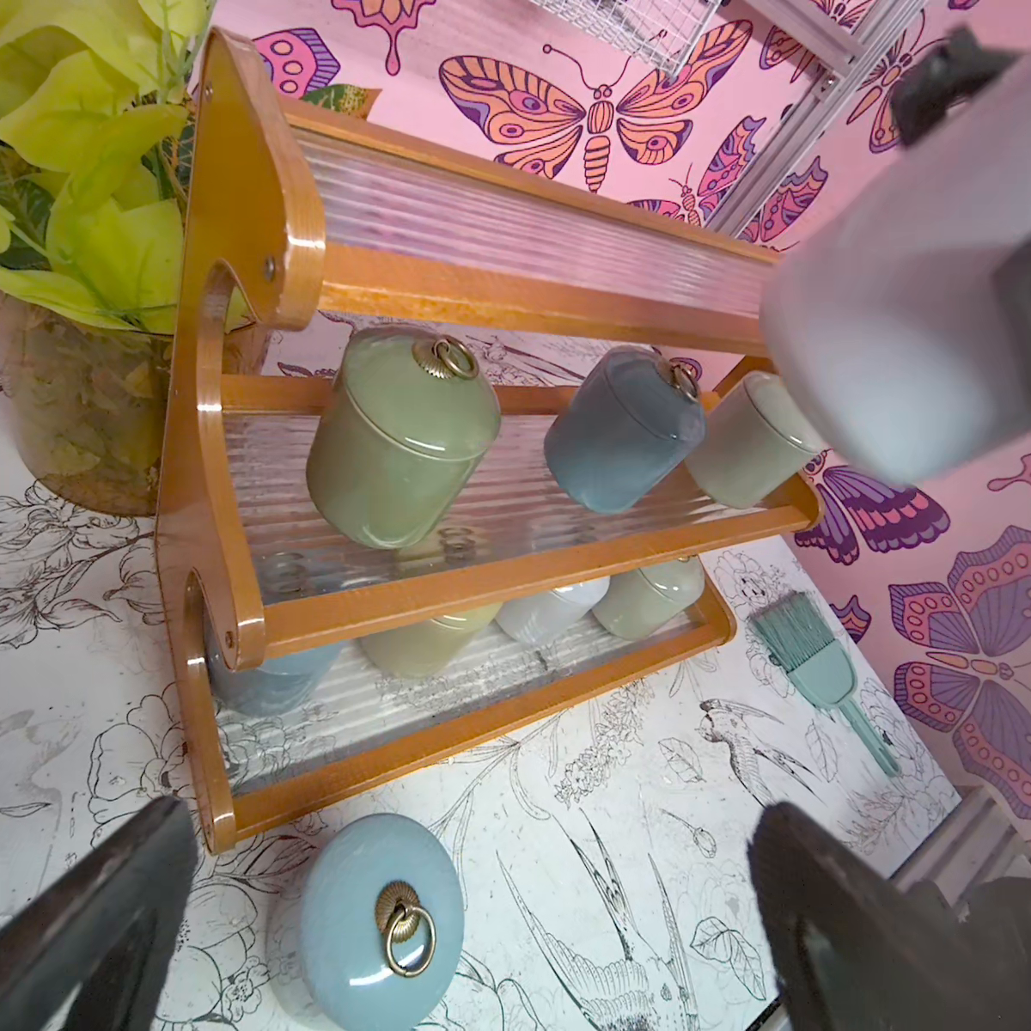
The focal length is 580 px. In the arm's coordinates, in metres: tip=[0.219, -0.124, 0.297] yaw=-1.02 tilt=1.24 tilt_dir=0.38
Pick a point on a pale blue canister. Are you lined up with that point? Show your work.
Pale blue canister: pixel (627, 427)
Where the gripper would land, going straight down: (228, 984)
Offset right in the image ≈ 0.125 m
Offset up in the image ≈ 0.223 m
Image right, in the arm's axes = (cos(yaw), sin(yaw)) = (cos(-1.02), sin(-1.02)) = (0.523, -0.852)
Image up, in the arm's axes = (-sin(yaw), cos(yaw)) = (0.852, 0.523)
Move = offset right × image right + offset up × image up = 0.125 × (0.523, -0.852) + 0.223 × (0.852, 0.523) = (0.255, 0.010) m
Target = tip + move = (0.219, -0.124) + (0.255, 0.010) = (0.474, -0.114) m
Distance to move = √(0.255² + 0.010²) = 0.255 m
Lined up (within 0.02 m)? 0.255 ≥ 0.02, so no
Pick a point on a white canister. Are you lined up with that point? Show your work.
White canister: pixel (535, 620)
Where the gripper would land, going straight down: (228, 984)
Offset right in the image ≈ 0.160 m
Offset up in the image ≈ 0.206 m
Image right, in the arm's axes = (cos(yaw), sin(yaw)) = (cos(-1.02), sin(-1.02)) = (0.523, -0.852)
Image up, in the arm's axes = (-sin(yaw), cos(yaw)) = (0.852, 0.523)
Move = offset right × image right + offset up × image up = 0.160 × (0.523, -0.852) + 0.206 × (0.852, 0.523) = (0.259, -0.029) m
Target = tip + move = (0.219, -0.124) + (0.259, -0.029) = (0.478, -0.153) m
Distance to move = √(0.259² + (-0.029)²) = 0.261 m
Lined up (within 0.02 m)? 0.261 ≥ 0.02, so no
